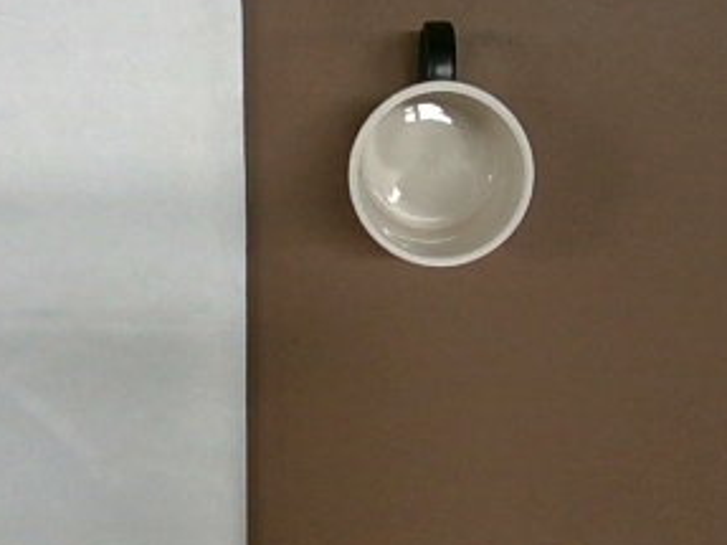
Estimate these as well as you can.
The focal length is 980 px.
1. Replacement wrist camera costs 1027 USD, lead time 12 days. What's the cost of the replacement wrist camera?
The replacement wrist camera costs 1027 USD.
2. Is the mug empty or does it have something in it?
The mug looks empty.
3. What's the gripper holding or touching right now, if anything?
nothing visible
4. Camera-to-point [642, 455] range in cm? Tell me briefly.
62.0 centimeters from the camera.
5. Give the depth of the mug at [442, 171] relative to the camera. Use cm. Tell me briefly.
About 58.3 centimeters.
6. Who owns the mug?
I can't tell who owns it from the photo.
